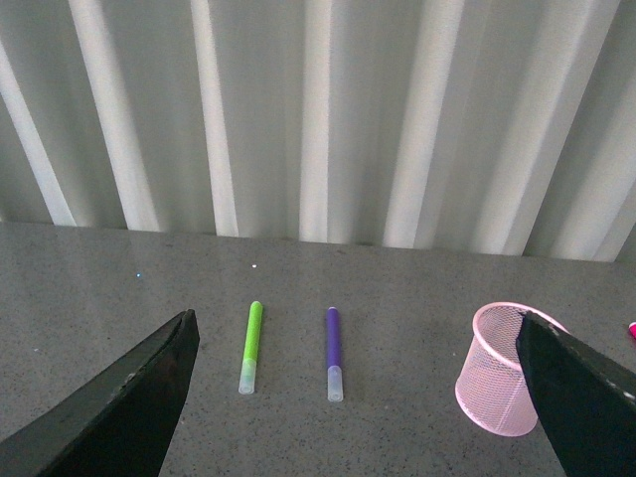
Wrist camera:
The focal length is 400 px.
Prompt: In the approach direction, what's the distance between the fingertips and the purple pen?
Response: approximately 22.1 centimeters

